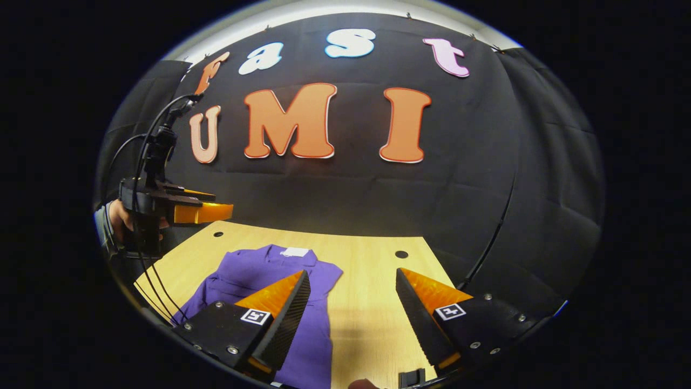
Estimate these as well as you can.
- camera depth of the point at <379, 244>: 72 centimeters
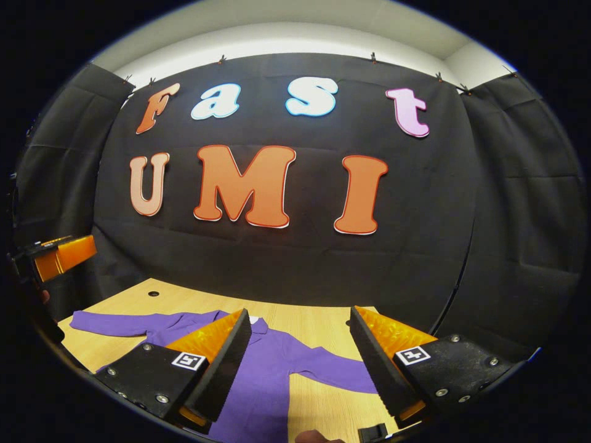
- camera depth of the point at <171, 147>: 63 centimeters
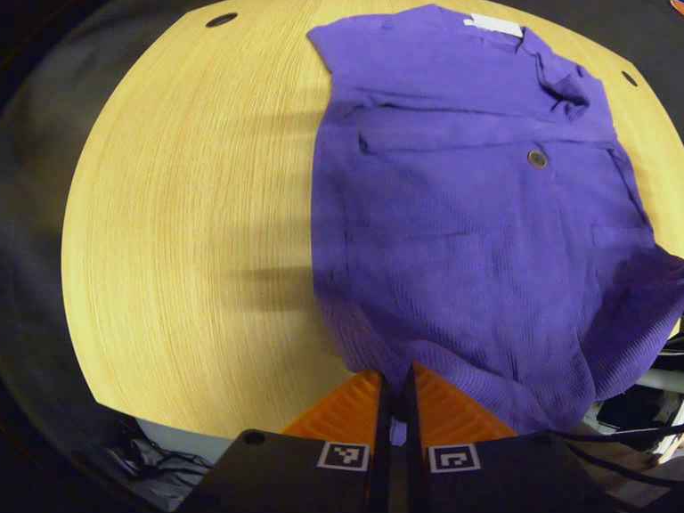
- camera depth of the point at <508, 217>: 20 centimeters
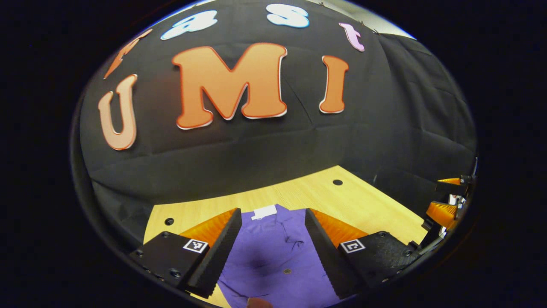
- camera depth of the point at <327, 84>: 44 centimeters
